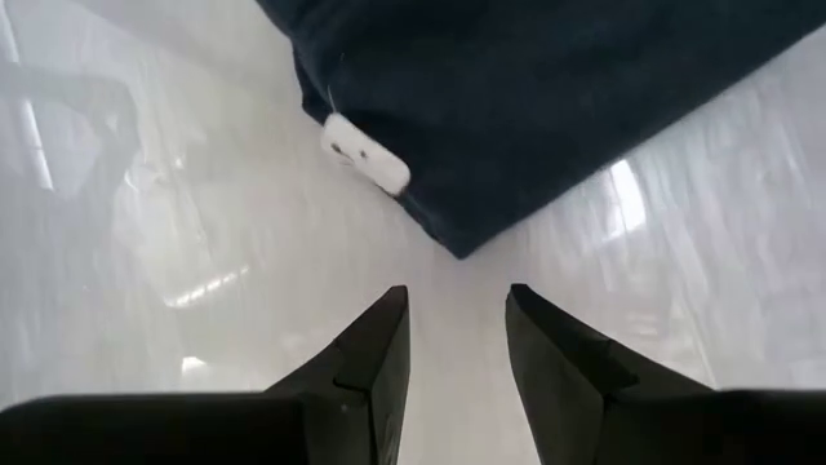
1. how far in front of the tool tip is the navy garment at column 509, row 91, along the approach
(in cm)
6.0
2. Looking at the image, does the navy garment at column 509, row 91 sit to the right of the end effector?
yes
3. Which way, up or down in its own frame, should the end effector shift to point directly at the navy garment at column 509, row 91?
up
